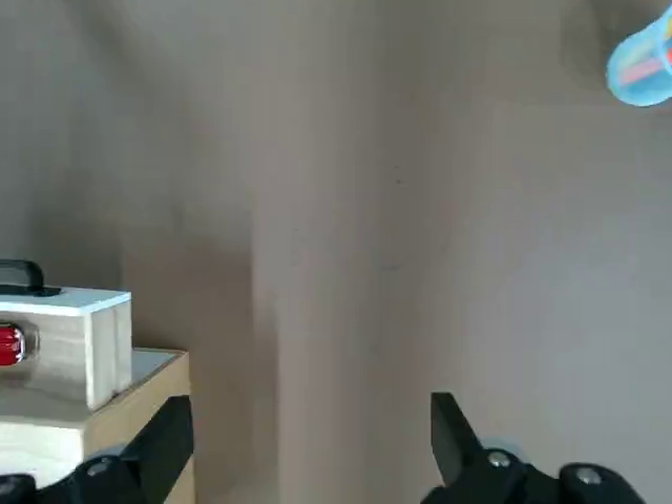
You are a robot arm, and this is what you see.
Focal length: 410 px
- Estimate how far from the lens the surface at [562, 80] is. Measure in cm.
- approx. 47.1 cm
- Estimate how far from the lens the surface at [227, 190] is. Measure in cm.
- approx. 54.9 cm
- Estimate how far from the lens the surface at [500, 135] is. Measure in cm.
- approx. 49.0 cm
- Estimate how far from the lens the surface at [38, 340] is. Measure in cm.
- approx. 46.2 cm
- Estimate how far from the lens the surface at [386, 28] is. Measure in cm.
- approx. 49.2 cm
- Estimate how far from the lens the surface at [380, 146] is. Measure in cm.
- approx. 51.2 cm
